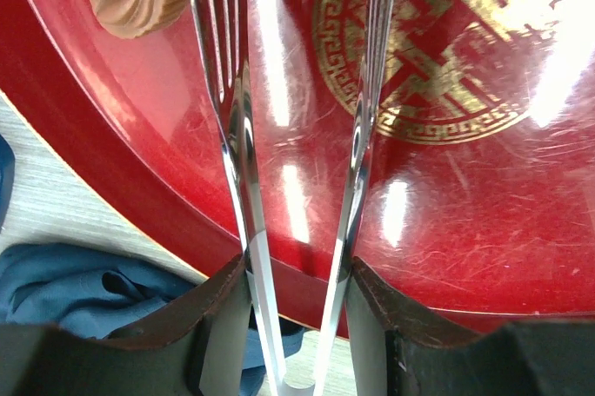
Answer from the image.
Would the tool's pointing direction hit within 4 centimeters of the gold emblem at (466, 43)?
no

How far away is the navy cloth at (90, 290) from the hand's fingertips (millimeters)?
187 millimeters

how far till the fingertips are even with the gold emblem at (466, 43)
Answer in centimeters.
1.6 centimeters

